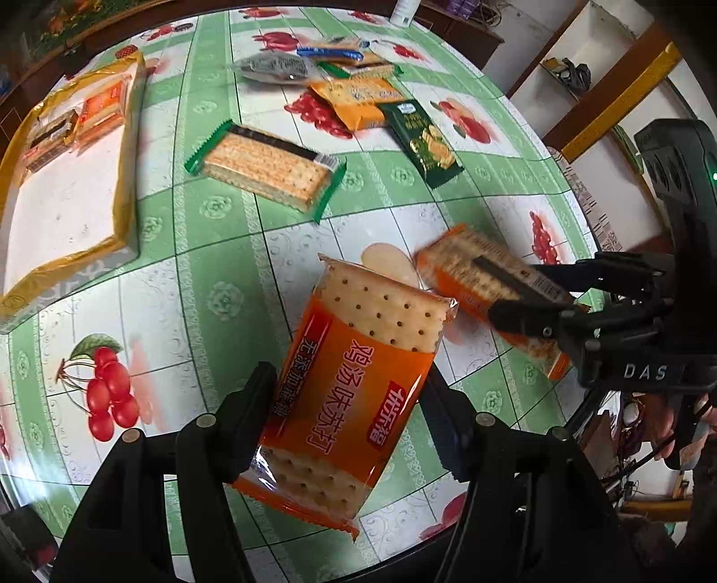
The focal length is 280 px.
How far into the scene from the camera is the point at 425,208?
0.210 meters

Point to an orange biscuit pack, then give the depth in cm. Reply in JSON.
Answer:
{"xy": [359, 102], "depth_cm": 20.8}

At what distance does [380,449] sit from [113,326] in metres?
0.171

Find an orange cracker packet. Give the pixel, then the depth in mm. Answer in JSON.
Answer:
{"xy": [354, 381], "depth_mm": 100}

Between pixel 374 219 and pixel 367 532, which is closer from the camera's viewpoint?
pixel 367 532

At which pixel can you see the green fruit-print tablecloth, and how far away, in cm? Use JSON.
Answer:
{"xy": [215, 277], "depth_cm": 15.7}

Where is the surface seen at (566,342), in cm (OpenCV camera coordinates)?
(11.1, 2.4, 10.4)

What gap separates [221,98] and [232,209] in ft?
0.469

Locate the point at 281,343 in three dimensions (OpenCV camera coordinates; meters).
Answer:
(-0.037, 0.028, 0.156)

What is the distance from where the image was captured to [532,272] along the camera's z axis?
162mm

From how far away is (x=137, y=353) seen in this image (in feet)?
0.432

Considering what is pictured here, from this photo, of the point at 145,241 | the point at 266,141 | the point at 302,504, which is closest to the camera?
the point at 302,504

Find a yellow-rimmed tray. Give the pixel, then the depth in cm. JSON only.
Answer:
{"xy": [120, 179], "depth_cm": 12.2}

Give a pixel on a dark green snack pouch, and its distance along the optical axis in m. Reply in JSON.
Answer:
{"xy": [424, 144], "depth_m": 0.214}

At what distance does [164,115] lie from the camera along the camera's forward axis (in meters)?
0.181

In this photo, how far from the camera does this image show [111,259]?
125mm

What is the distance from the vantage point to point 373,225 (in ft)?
0.632

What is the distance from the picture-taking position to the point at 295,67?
185 millimetres

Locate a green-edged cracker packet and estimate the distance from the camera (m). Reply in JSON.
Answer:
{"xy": [269, 168], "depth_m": 0.167}

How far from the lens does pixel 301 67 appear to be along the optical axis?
0.615 ft

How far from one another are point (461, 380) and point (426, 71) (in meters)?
0.419

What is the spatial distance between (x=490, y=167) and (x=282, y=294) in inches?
10.32

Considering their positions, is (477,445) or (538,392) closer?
(477,445)
